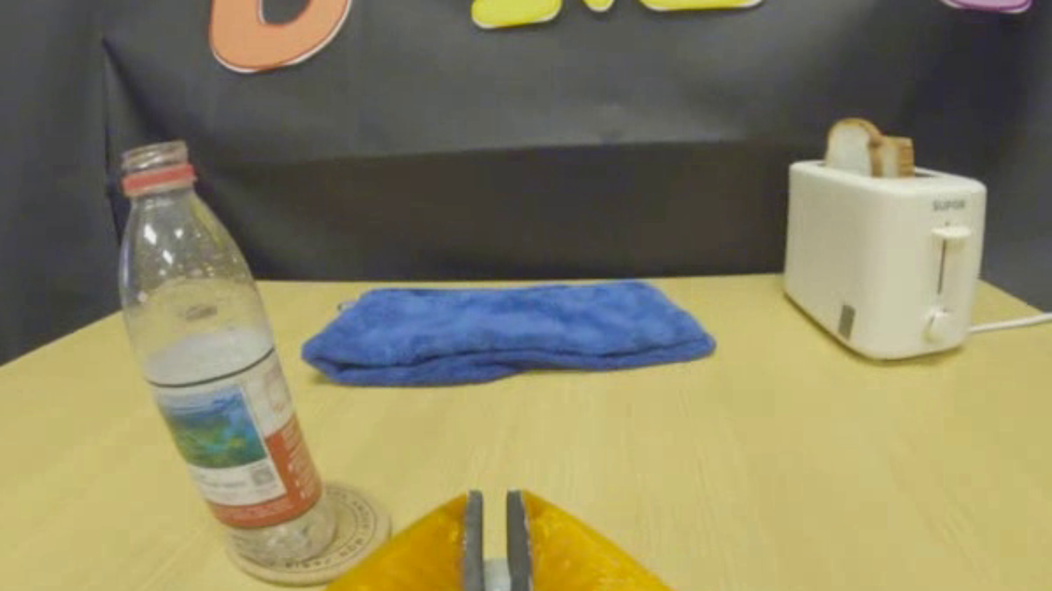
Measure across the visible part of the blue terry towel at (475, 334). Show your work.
Real span: about 34.4 cm
Opposite edges: (308, 340), (699, 327)
Span in the image = sqrt((699 - 308)^2 + (340 - 327)^2) = 391 px
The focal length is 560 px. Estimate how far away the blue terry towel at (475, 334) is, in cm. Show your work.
Depth = focal length * real span / span in the image = 560 * 34.4 / 391 = 49.3 cm
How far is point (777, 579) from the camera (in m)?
0.194
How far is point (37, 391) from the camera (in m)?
0.401
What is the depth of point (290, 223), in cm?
78.2
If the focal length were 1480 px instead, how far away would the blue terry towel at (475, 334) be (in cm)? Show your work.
Depth = focal length * real span / span in the image = 1480 * 34.4 / 391 = 130.2 cm
